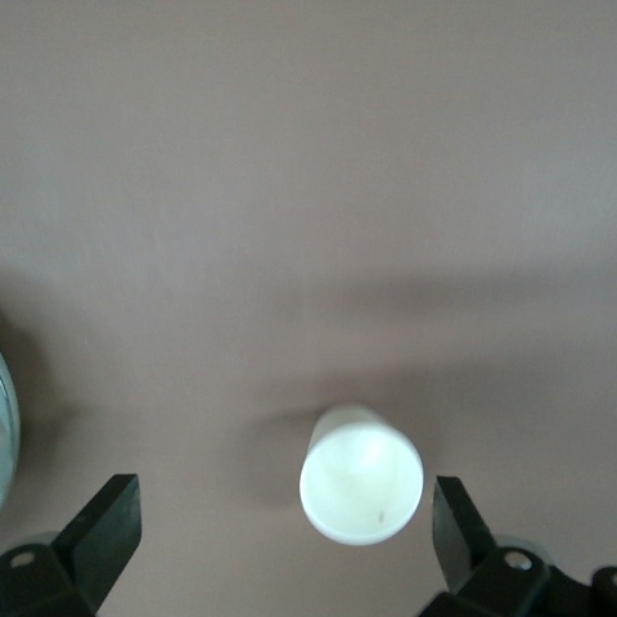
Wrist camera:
(1) After a 8 cm push forward along its pointing axis, is the end effector still shy of the cup at (360, 478)? Answer yes or no.
Solution: yes
(2) Whether the cup at (360, 478) is to the gripper's right. Answer yes or no.
Solution: yes
